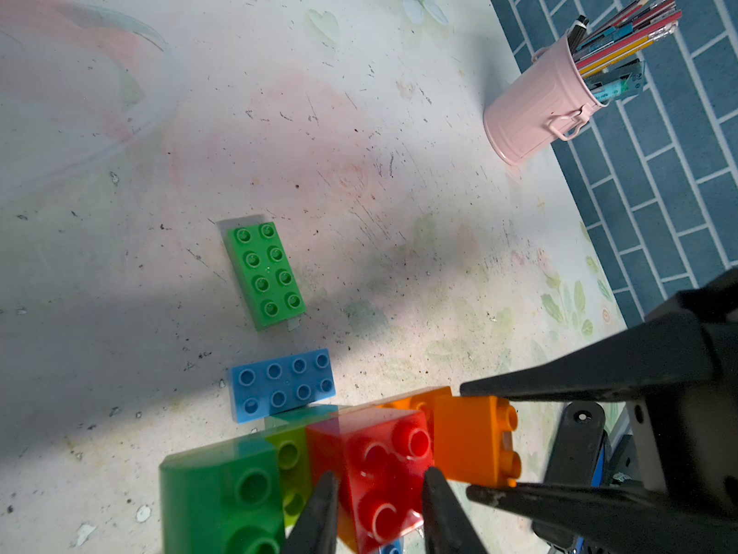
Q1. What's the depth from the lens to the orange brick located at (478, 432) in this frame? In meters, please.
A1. 0.113

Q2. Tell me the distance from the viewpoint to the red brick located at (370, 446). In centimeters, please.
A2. 8.7

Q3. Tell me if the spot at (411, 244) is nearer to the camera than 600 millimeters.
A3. Yes

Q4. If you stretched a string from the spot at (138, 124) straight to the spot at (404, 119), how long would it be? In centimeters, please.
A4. 24.6

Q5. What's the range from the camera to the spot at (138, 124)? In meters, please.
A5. 0.217

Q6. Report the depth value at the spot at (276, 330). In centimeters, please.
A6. 22.3

